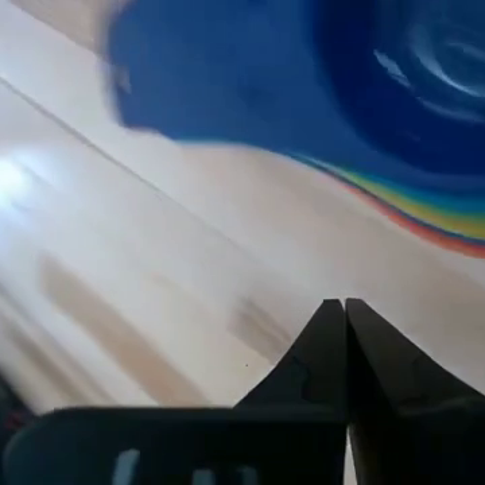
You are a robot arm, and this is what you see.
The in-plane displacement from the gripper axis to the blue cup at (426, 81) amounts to 2.8 centimetres to the right and 5.6 centimetres up.
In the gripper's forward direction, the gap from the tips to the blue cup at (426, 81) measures 4.4 centimetres.
